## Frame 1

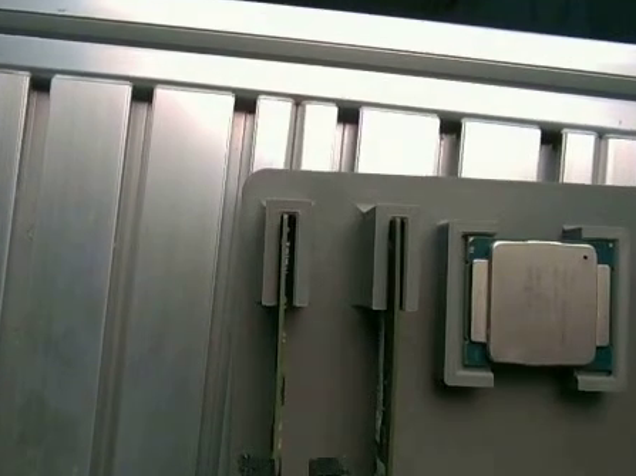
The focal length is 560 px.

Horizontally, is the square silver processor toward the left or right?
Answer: Right.
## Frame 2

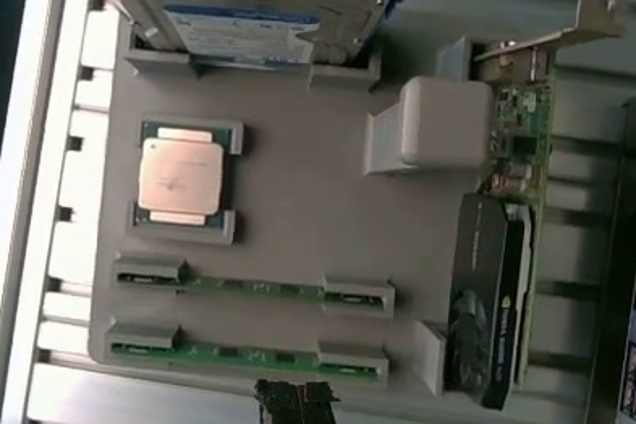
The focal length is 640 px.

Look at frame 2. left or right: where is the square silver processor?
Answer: Left.
